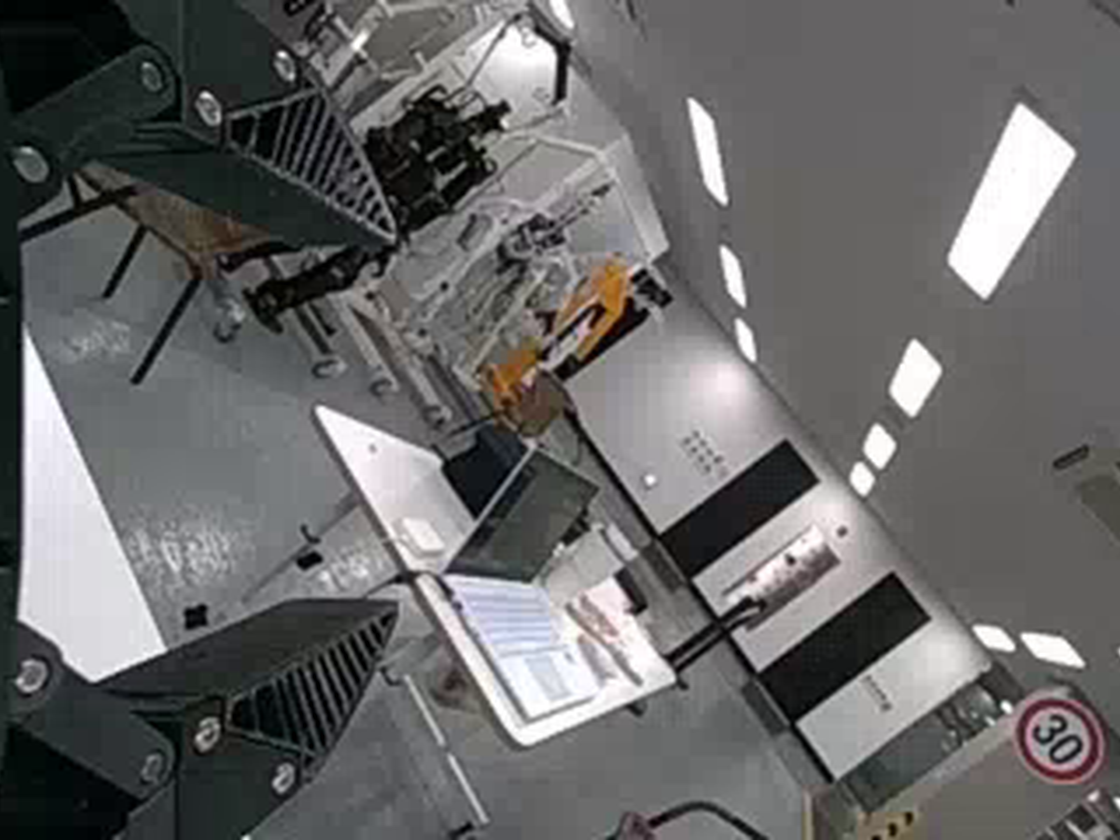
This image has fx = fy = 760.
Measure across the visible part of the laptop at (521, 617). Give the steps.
Real size ≈ 35.4 cm
Edge pixels: (521, 460), (521, 715)
Size in pixels = 715 - 460 = 255 px
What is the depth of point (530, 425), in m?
4.70
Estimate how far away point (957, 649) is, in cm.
893.1
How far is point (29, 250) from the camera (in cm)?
215.2
